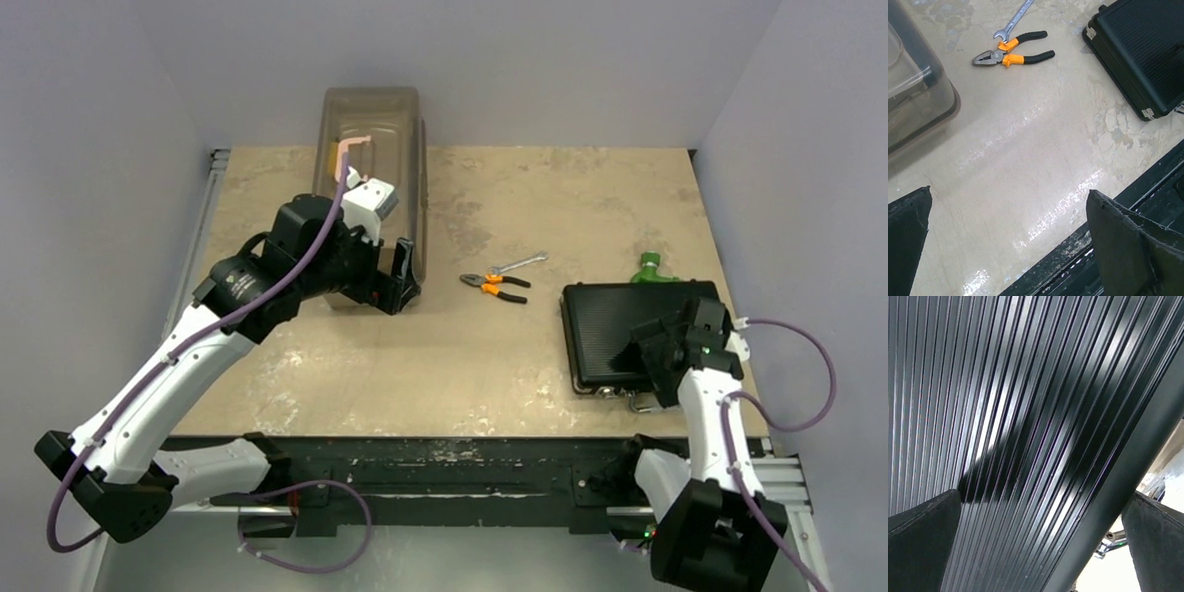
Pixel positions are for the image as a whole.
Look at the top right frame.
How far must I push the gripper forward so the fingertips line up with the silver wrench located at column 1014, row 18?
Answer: roughly 39.8 cm
